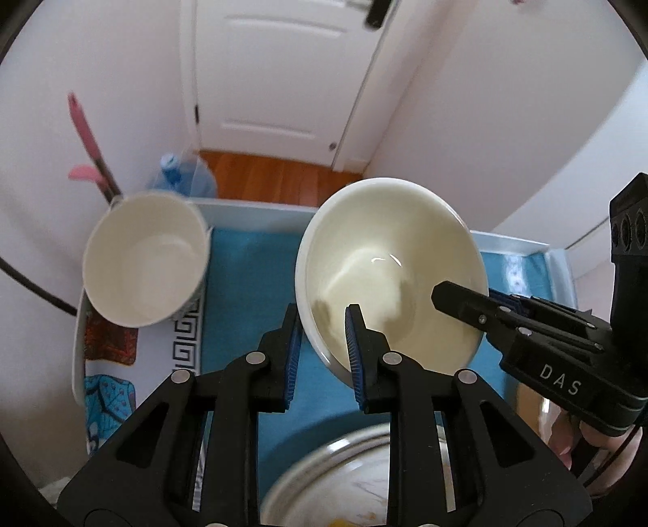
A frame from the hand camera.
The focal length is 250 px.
Query: Find the distance between the taller white bowl at column 146, row 260 and the camera. Answer in a sentence.
Result: The depth of the taller white bowl at column 146, row 260 is 193 mm.
Query: Estimate the camera's range to pixel column 172, row 251. Answer in a sentence.
Result: From the viewpoint of this photo, pixel column 172, row 251 is 204 mm away.
Query: Which one's further back, pixel column 286, row 365 or the cream bowl at column 389, row 276? Answer in a sentence.
Result: Measured from the camera, the farther of pixel column 286, row 365 and the cream bowl at column 389, row 276 is the cream bowl at column 389, row 276.
Query: Between the table at column 259, row 211 and pixel column 235, row 103, what's closest to the camera? Answer in a sentence.
Result: Measured from the camera, the closer of the table at column 259, row 211 and pixel column 235, row 103 is the table at column 259, row 211.
Query: Find out if pixel column 415, row 101 is farther than 2000 mm from the camera
Yes or no?
Result: No
Query: Looking at this photo, what's the depth of pixel column 390, row 121? Answer in a sentence.
Result: Pixel column 390, row 121 sits 1127 mm from the camera.
Query: Tell me if pixel column 416, row 174 is beyond 1400 mm from the camera. Yes or no?
Result: No
Query: Let me check the distance from the table at column 259, row 211 to the cream bowl at column 389, row 276. Answer in a sentence.
Result: The estimated distance from the cream bowl at column 389, row 276 to the table at column 259, row 211 is 131 mm.
